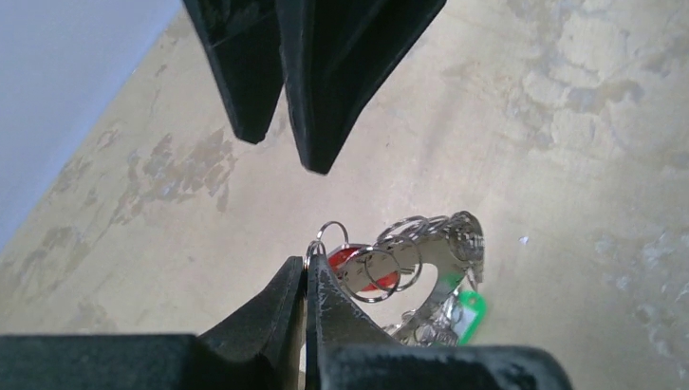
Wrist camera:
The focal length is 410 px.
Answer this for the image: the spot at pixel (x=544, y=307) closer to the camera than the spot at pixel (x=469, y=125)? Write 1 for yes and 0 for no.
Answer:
1
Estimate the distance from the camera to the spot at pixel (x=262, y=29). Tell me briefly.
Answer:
15.7 cm, roughly.
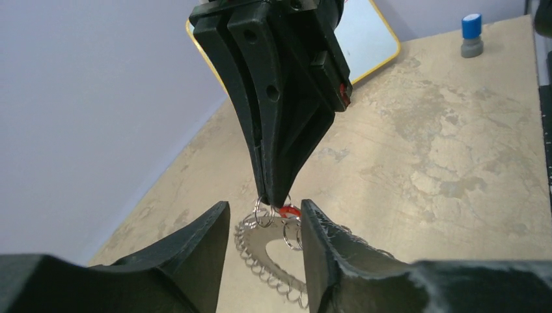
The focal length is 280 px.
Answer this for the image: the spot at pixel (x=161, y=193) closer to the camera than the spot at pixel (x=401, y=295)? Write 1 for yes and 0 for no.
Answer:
0
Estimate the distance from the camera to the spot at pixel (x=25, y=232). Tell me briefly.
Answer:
52.3 cm, roughly.
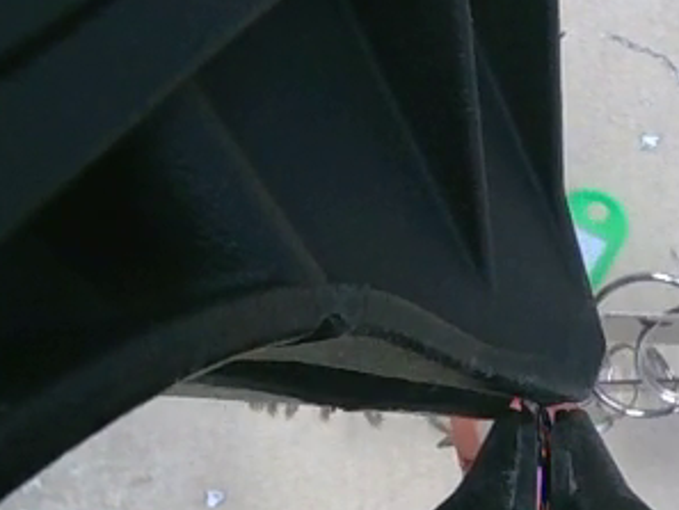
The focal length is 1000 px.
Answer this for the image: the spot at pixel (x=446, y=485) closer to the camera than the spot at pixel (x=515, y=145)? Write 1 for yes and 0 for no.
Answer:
0
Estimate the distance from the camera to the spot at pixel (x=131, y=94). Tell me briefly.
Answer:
5.5 cm, roughly.
